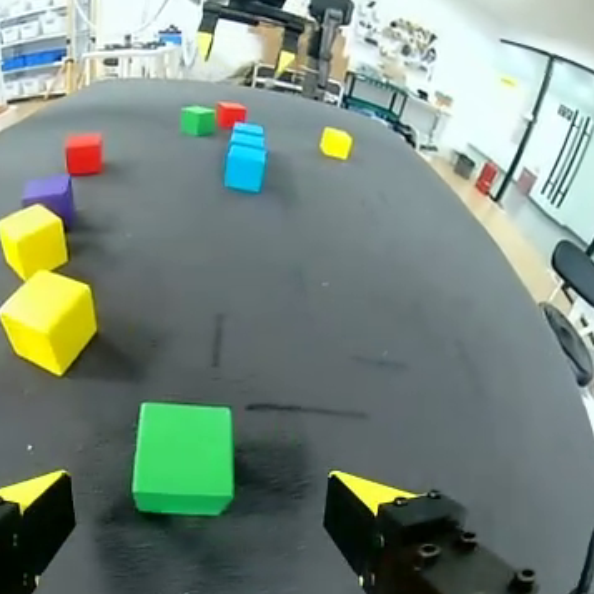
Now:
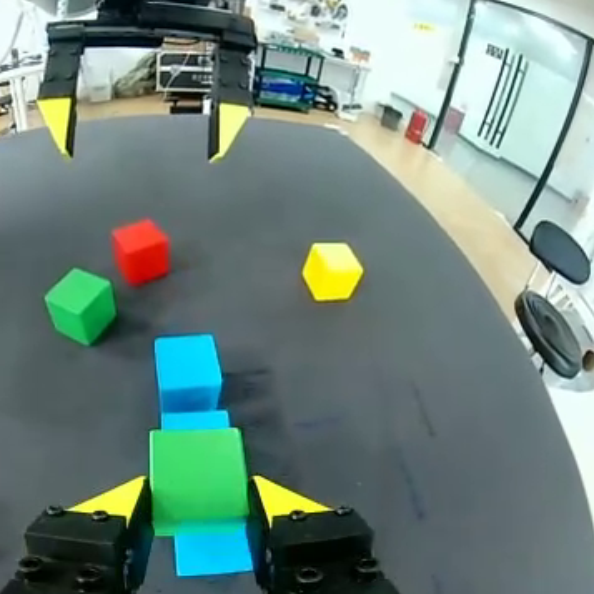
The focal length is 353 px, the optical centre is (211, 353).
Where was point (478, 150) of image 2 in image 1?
[542, 212]
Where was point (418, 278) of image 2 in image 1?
[401, 173]
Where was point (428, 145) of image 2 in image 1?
[495, 198]
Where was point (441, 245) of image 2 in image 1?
[430, 175]
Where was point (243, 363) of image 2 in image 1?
[277, 155]
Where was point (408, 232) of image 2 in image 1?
[405, 162]
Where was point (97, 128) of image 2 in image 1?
[208, 84]
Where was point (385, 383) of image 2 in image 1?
[359, 183]
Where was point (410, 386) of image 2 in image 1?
[376, 190]
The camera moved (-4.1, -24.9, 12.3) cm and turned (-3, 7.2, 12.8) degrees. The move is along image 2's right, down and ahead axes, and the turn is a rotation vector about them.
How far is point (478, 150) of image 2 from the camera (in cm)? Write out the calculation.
In image 1: (542, 212)
Lens distortion: too large to triangulate
Depth by eye ≈ 270.1 cm
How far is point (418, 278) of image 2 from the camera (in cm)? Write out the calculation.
In image 1: (401, 173)
Lens distortion: too large to triangulate
Depth by eye ≈ 27.9 cm
